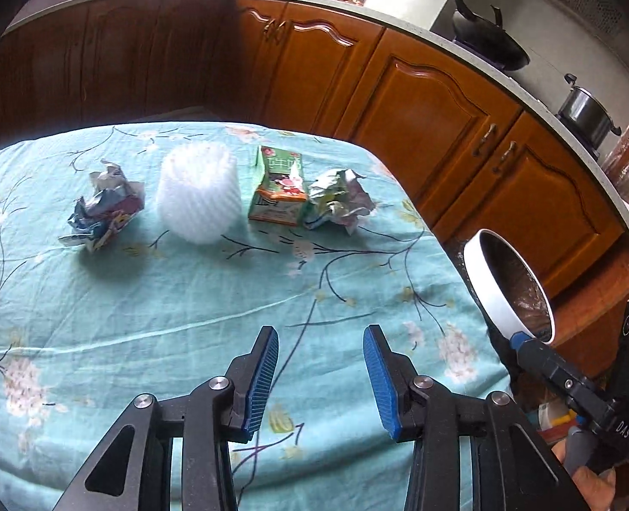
* **depth offset the spot at pixel (293,136) relative to the spot at pixel (101,318):** 0.22 metres
* **camera-to-spot at pixel (540,181) distance:** 0.44 metres
* **the spot at pixel (442,253) depth (from camera):** 0.31 metres
* **deeper object, the spot at pixel (211,288) vs the spot at pixel (462,208):** the spot at pixel (462,208)
* **the spot at pixel (442,253) to the spot at pixel (293,136) dist:** 0.26 metres
* **the spot at pixel (367,114) observed depth:** 0.70 metres
* **straight-line distance the spot at pixel (211,288) to the spot at pixel (540,181):** 0.68 metres
